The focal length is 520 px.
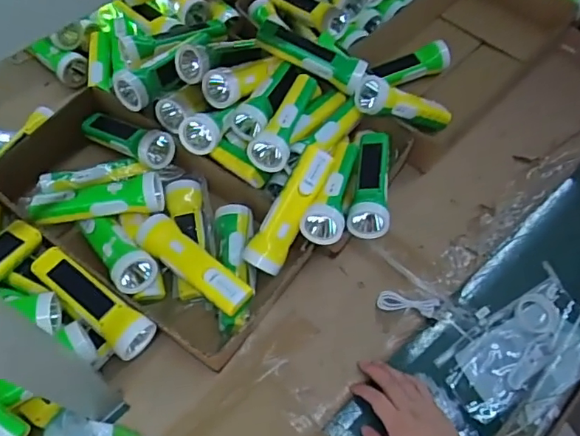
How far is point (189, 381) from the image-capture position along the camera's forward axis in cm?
66.6

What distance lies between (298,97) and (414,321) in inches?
14.24

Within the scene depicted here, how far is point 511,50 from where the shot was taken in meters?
1.021

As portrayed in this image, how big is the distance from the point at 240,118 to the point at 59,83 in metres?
0.376

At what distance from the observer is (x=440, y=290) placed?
775 mm

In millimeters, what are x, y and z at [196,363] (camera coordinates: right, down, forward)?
(-120, 187, 672)

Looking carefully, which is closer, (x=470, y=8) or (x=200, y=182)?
(x=200, y=182)

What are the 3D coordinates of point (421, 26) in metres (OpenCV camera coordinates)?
(0.263, -0.381, 1.046)

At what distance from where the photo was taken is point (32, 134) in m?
0.793

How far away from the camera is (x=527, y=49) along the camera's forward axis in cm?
99.6

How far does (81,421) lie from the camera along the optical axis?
2.102 ft

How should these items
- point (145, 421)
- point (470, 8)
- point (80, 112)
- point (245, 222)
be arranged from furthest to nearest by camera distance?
point (470, 8) → point (80, 112) → point (245, 222) → point (145, 421)

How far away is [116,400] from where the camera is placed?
660 millimetres

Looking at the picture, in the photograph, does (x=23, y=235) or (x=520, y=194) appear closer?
(x=23, y=235)

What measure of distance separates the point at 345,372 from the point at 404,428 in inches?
4.08

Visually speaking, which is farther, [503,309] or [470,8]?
[470,8]

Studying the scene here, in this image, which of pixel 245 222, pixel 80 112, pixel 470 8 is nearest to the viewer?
pixel 245 222

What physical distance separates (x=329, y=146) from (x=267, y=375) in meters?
0.329

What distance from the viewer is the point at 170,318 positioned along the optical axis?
2.306 ft

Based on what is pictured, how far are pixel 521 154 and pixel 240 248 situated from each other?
540 mm

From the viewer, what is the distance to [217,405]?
65.5cm

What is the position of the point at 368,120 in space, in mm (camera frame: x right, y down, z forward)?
(127, -157, 845)

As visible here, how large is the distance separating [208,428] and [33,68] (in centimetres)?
69.5
